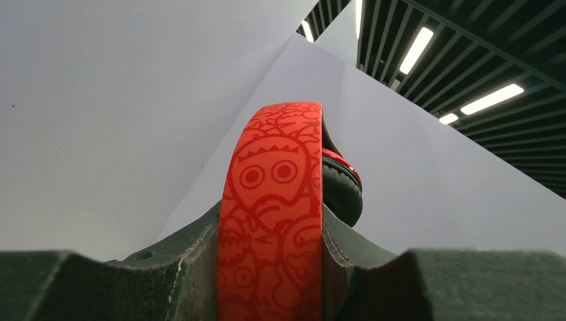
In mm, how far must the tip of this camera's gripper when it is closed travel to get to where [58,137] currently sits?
507

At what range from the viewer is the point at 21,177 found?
46.8cm

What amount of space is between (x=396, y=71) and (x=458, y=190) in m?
3.003

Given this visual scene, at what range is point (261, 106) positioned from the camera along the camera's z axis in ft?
3.123

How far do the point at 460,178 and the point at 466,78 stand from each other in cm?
244.1

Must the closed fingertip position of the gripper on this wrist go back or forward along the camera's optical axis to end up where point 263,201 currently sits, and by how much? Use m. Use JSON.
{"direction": "back", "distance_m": 0.045}

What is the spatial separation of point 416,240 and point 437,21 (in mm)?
2128

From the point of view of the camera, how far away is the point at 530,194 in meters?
0.749

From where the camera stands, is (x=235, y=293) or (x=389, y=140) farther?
(x=389, y=140)

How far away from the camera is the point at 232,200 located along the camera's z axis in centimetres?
10.6

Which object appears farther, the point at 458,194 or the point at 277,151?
the point at 458,194

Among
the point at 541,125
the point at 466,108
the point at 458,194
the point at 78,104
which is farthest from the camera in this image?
the point at 466,108

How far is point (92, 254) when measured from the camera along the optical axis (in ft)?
2.535

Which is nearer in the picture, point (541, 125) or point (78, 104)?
point (78, 104)

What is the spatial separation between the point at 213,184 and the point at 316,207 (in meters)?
0.936

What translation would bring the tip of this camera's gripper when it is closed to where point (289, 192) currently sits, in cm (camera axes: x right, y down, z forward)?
(0.8, -0.8, -4.5)

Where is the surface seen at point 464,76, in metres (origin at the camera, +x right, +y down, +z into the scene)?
(1.675, -0.814, 2.678)

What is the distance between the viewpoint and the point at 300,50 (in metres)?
0.910

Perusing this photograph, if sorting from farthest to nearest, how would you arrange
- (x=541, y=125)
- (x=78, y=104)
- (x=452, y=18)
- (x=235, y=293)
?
1. (x=541, y=125)
2. (x=452, y=18)
3. (x=78, y=104)
4. (x=235, y=293)

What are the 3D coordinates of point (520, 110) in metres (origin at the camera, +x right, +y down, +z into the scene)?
(2.133, -0.482, 2.600)

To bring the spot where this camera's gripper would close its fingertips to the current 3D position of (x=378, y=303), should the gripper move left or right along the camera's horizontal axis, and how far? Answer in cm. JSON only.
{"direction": "right", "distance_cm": 2.3}

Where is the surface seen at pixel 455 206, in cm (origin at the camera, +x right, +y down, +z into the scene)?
(47.0, 11.7, 79.4)

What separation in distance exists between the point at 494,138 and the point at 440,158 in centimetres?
308.3

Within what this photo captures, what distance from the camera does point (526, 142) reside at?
2.881 m

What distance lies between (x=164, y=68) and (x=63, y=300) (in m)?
0.629

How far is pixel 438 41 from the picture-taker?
8.382 feet

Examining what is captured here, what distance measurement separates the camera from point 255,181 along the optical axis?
10.7 centimetres
